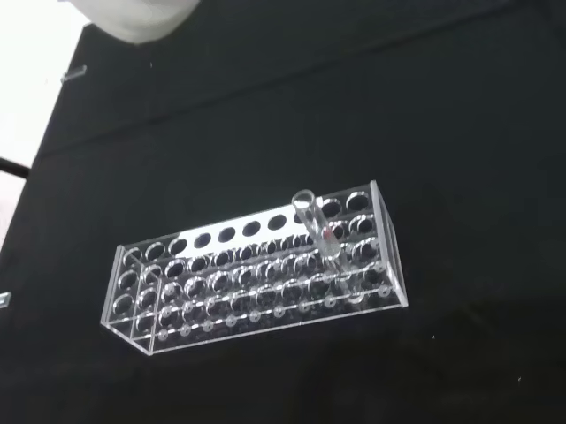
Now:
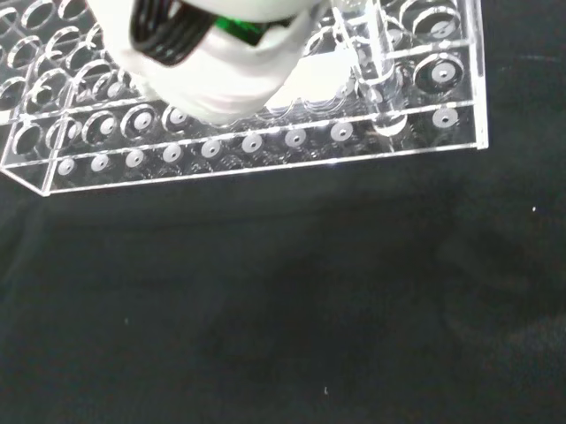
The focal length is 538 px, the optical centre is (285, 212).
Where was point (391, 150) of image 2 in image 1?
[359, 310]
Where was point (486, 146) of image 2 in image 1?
[407, 305]
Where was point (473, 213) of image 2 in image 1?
[405, 343]
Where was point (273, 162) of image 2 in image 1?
[292, 322]
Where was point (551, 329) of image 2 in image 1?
[448, 401]
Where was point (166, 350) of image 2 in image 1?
out of view
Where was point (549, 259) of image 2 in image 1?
[444, 364]
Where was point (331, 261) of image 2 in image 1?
[333, 377]
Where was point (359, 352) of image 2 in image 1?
out of view
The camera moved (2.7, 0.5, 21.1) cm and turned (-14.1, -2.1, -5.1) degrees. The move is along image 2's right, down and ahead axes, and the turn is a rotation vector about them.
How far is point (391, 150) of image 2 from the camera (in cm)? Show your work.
Match in image 1: (359, 310)
Lens distortion: small
Corrected for the turn = (359, 310) rotated by (14.1, 2.1, 5.1) degrees = (375, 184)
Parallax in y = 184 - 150 = 34 px
Pixels from centre = 184 - 212 = -28 px
Depth = (focal length × move down - pixels from centre × move ahead) / parallax = (538 × 0.5 - (-28) × 21.1) / 34 = (269 - (-590.8)) / 34 = 859.8 / 34 = 25.3 cm
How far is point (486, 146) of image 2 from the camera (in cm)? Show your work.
Match in image 1: (407, 305)
Lens distortion: small
Corrected for the turn = (407, 305) rotated by (14.1, 2.1, 5.1) degrees = (423, 183)
Parallax in x = 423 - 486 = -63 px
Pixels from centre = 423 - 285 = 138 px
Depth = (focal length × move right - pixels from centre × move ahead) / parallax = (538 × 2.7 - 138 × 21.1) / (-63) = (1452.6 - 2911.8) / (-63) = -1459.2 / (-63) = 23.2 cm
